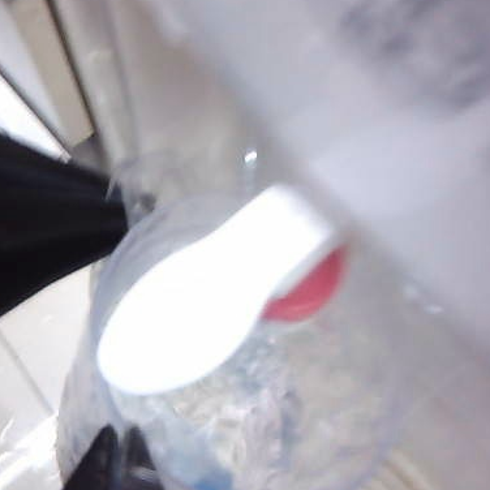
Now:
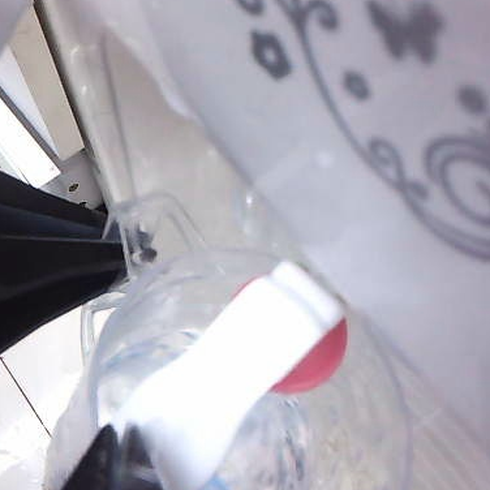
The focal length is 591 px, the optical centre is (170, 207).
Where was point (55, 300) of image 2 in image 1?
[65, 253]
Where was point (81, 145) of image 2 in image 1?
[90, 131]
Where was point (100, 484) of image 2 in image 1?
on the gripper
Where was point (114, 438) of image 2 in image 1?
on the gripper
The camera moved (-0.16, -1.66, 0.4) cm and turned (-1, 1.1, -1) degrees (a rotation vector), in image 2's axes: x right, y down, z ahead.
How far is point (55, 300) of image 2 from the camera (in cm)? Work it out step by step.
Same point in image 1: (65, 253)
Lens distortion: small
With the camera's turn undone = (65, 253) rotated by (1, -1.1, 1) degrees = (53, 241)
Shift in y = 241 - 300 = -59 px
Pixels from centre = 241 - 207 = 34 px
Depth = (focal length * move down - pixels from centre * move ahead) / shift = (591 * (-1.66) - 34 * 0.4) / (-59) = (-981.06 - 13.6) / (-59) = -994.66 / (-59) = 16.9 cm
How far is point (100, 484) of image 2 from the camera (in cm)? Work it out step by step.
Same point in image 1: it moves with the camera, so can't triangulate
Estimated depth: about 8.2 cm
